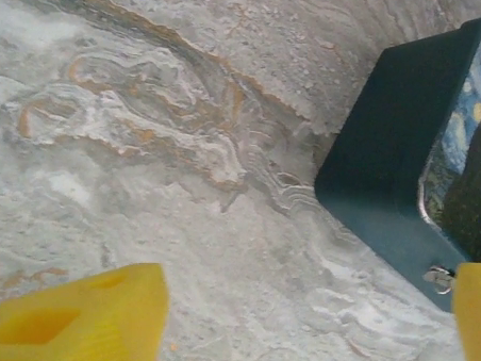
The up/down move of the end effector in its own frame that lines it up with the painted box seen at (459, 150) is 1.0 inches down.
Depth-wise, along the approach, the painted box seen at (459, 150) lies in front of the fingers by 4.2 inches.
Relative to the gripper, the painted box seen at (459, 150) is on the right.
